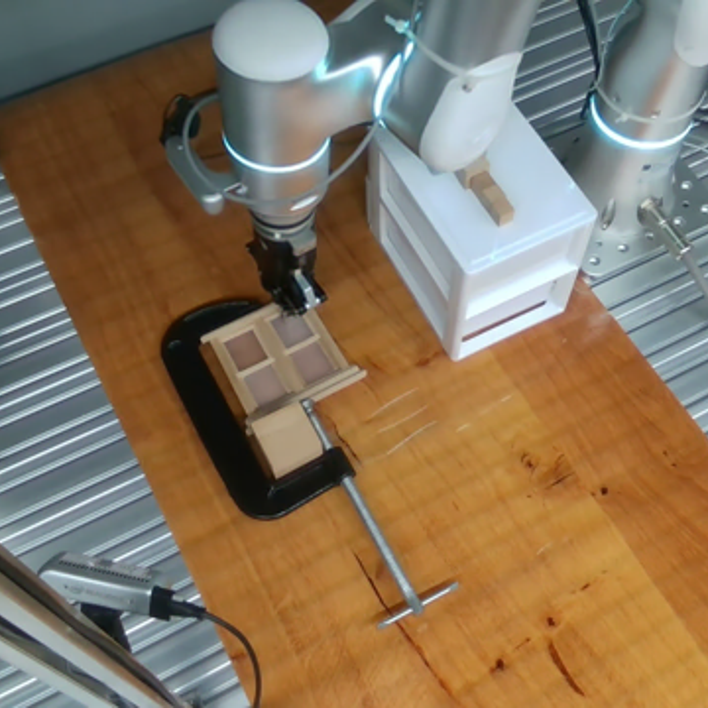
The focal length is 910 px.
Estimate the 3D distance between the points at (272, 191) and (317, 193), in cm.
5.2
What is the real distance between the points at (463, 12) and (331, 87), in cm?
13.3
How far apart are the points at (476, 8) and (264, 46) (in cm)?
16.9
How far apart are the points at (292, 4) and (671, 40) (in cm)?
42.9
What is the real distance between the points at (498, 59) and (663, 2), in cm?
26.9
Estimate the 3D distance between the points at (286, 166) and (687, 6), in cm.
42.4
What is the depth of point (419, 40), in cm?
75.9
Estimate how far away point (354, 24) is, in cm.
77.8
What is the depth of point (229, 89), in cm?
76.7
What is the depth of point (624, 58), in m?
1.00
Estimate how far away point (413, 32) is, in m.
0.79
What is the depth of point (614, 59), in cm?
102.3
